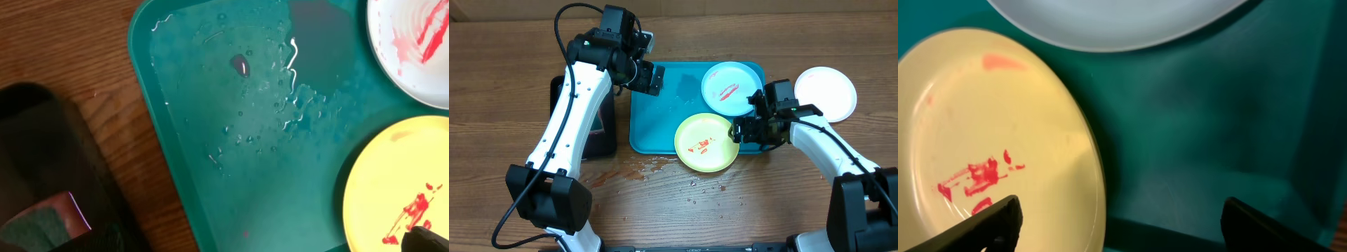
**Question:** On which side, left or right, of the fingers is the sponge located at (37, 229)? Reply in plain English.
**Answer:** It's left for the sponge located at (37, 229).

**Question:** How far must the jaws travel forward to reach the level of the sponge located at (37, 229)? Reply in plain English.
**Answer:** Looks like 10.8 cm.

